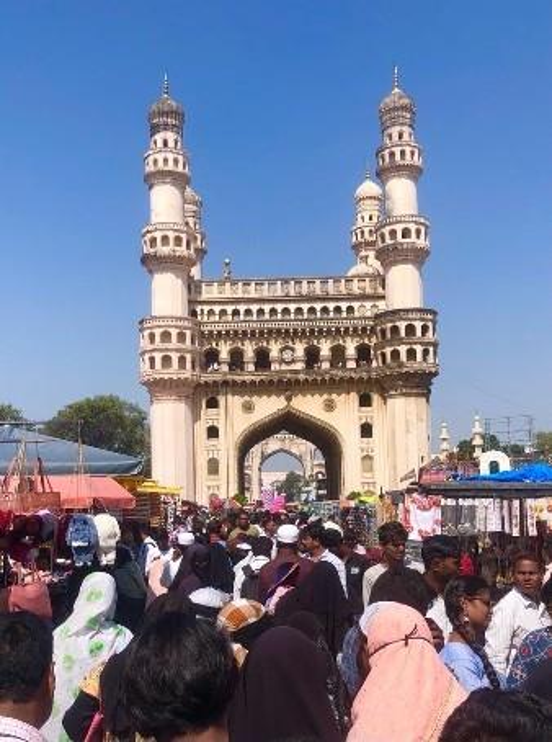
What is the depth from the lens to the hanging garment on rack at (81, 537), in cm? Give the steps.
Edge pixels: (80, 513), (83, 567)
Real size across the view ~ 34.5 cm
Apparent size = sqrt((83 - 80)**2 + (567 - 513)**2) = 54 px
Focal length ~ 960 px
Distance = focal length * real size / apparent size = 960 * 34.5 / 54 = 613.3 cm
